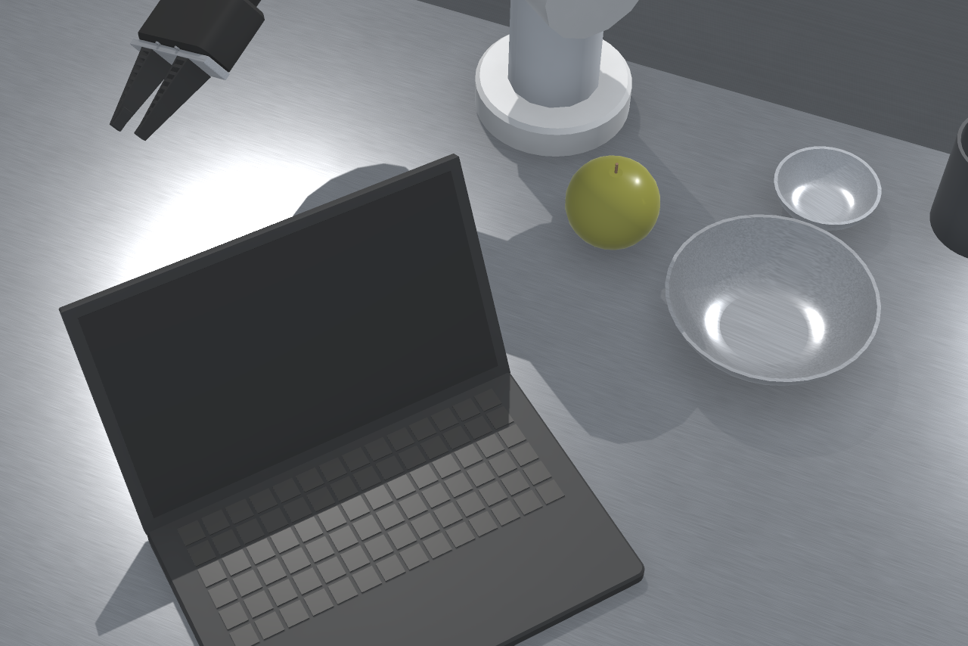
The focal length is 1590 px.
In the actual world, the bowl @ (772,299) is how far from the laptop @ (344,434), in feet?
1.2 feet.
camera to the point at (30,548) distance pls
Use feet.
3.8 feet.
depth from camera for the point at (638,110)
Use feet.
4.7 feet.
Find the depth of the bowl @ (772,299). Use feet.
4.3 feet.
